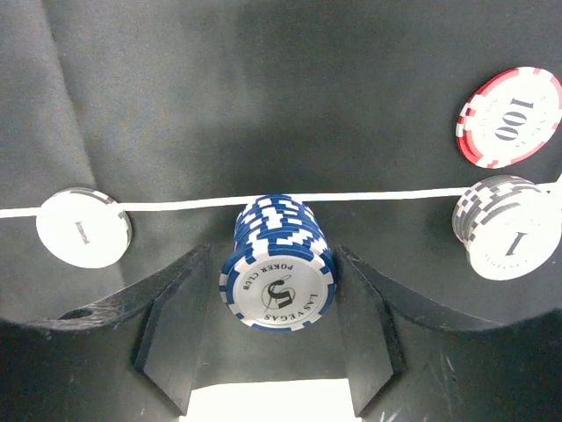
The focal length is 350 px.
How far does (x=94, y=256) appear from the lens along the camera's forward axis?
16.2 cm

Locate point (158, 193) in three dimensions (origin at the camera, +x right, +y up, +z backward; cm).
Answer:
(-5.4, 0.7, -15.6)

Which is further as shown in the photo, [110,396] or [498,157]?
[498,157]

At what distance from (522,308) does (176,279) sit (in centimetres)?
20.2

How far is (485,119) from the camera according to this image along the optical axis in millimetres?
140

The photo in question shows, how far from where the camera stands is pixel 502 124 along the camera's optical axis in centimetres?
14.1

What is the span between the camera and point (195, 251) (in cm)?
13.1

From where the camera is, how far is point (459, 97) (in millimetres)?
141

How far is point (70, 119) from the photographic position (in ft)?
0.455

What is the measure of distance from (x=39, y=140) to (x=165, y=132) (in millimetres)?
52

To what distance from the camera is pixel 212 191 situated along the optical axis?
15.6 centimetres

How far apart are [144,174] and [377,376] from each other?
12.1 centimetres

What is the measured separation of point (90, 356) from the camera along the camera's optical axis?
52 mm

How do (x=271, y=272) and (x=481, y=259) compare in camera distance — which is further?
(x=481, y=259)

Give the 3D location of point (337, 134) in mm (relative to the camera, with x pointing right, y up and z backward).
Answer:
(25, 32, -146)

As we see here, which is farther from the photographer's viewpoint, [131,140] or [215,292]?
[215,292]

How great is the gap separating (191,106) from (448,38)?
10.3 cm
